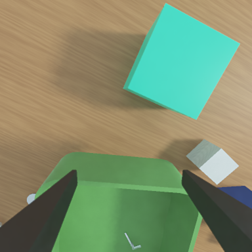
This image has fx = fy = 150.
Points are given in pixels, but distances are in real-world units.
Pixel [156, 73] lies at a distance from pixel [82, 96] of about 0.090 meters.
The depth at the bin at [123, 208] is 0.200 meters.
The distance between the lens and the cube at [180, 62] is 0.108 meters.
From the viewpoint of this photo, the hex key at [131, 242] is 0.211 meters away.
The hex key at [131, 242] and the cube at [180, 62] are 0.234 meters apart.
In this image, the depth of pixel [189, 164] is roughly 0.195 meters.
